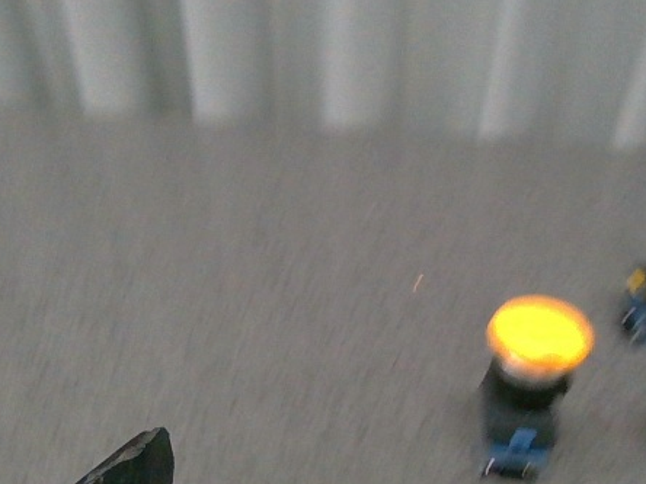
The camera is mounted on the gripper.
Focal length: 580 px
**Question:** For alignment with the gripper, which side of the frame should the yellow cap @ <539, 332> be shifted toward?
**Answer:** left

**Question:** Along the gripper's pointing axis, does a displacement of 4.9 cm bring the fingertips beyond the plane level with the yellow cap @ <539, 332>?
**Answer:** nope

